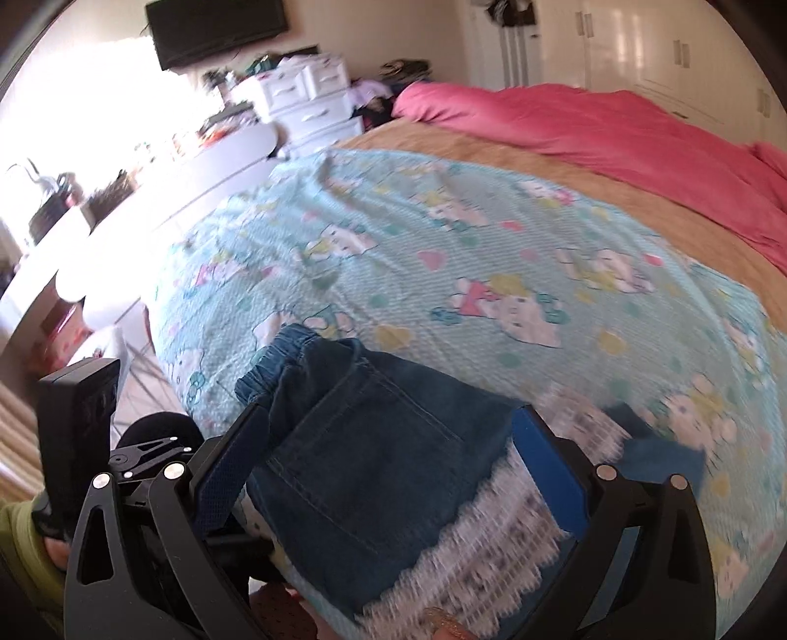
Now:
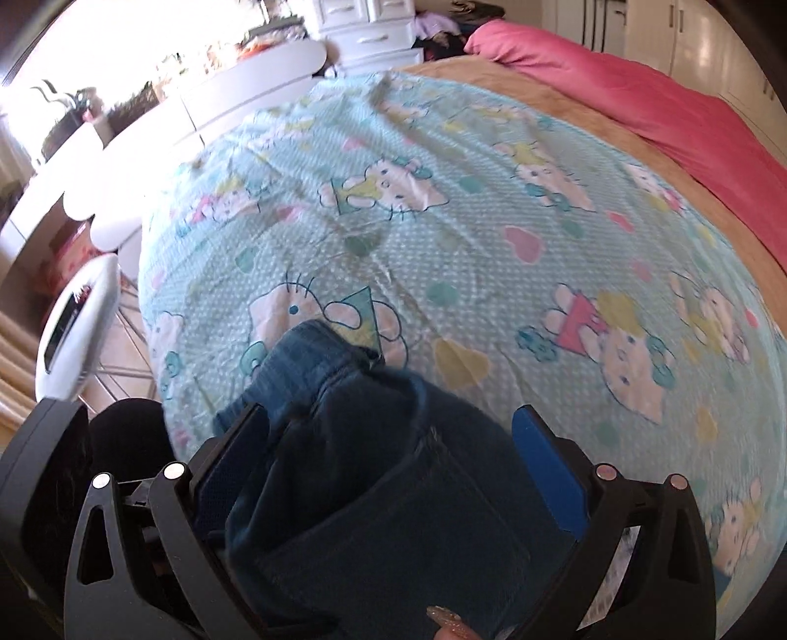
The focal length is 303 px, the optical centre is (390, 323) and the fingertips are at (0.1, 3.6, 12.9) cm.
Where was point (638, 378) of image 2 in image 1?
[530, 322]
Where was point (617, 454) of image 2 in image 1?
[522, 372]
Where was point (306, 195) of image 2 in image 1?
[281, 257]
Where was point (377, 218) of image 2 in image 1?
[332, 264]
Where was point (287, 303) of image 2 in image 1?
[279, 322]
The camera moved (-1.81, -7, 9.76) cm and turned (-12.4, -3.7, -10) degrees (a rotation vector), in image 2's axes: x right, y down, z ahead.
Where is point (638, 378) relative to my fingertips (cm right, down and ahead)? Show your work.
In image 1: (530, 322)
Lens distortion: too large to triangulate
Depth ≈ 15.2 cm
Right of the camera ≈ 16.9 cm
Down from the camera ≈ 3.8 cm
Offset = (right, down, depth) - fingertips = (16.9, 3.8, 15.2) - (0.1, 3.6, 12.9) = (16.8, 0.2, 2.3) cm
Would the fingertips close on that exact spot? no
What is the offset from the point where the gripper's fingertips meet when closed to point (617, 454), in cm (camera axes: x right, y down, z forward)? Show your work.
In image 1: (522, 372)
Lens distortion: too large to triangulate
Depth ≈ 13.3 cm
Right of the camera ≈ 13.8 cm
Down from the camera ≈ 8.0 cm
Offset = (right, down, depth) - fingertips = (13.8, 8.0, 13.3) - (0.1, 3.6, 12.9) = (13.7, 4.4, 0.4) cm
Would the fingertips close on that exact spot? no
